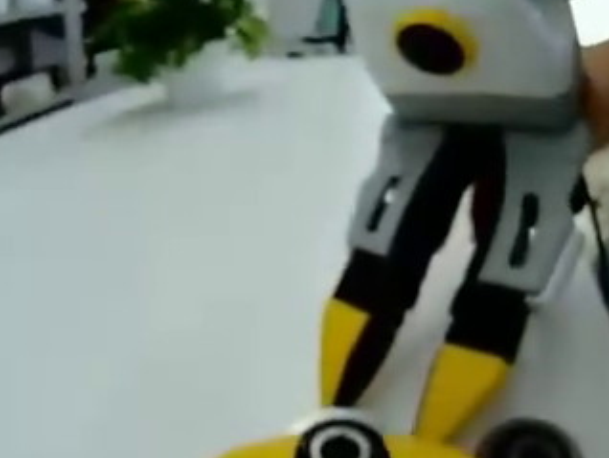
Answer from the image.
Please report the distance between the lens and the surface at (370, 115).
Its depth is about 61.9 cm.
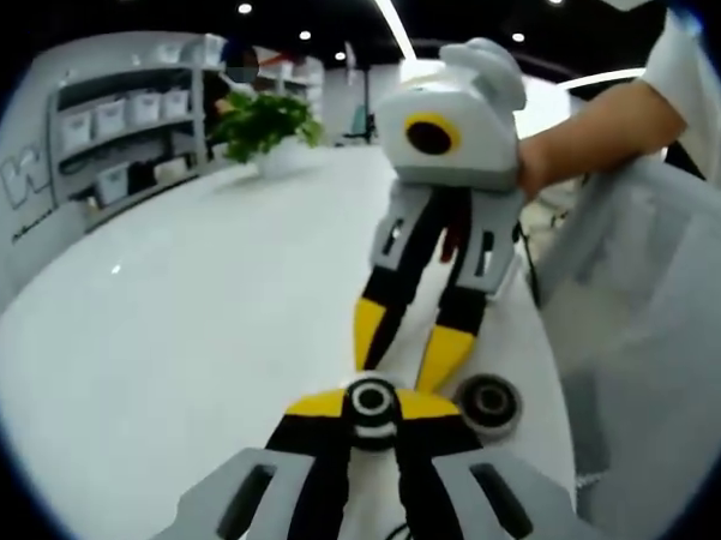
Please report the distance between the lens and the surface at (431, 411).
Its depth is about 8.3 cm.
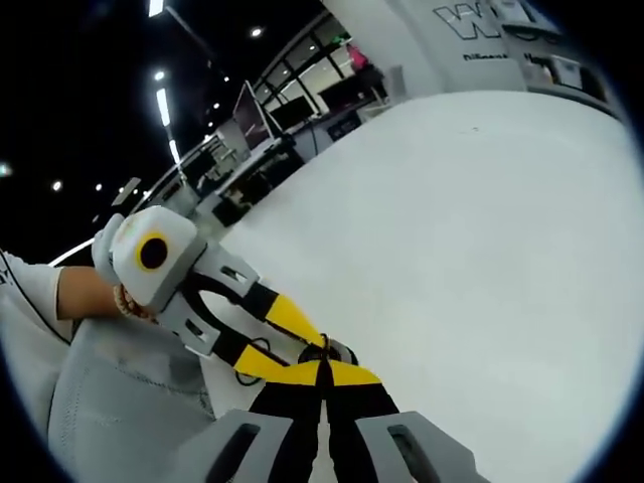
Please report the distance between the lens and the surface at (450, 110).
Its depth is about 39.9 cm.
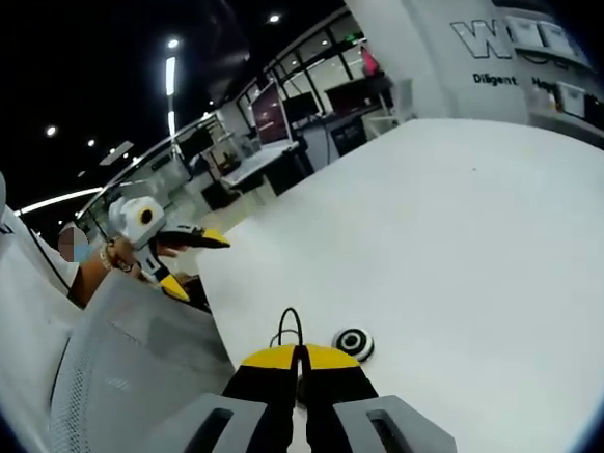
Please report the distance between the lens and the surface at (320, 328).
Its depth is about 24.0 cm.
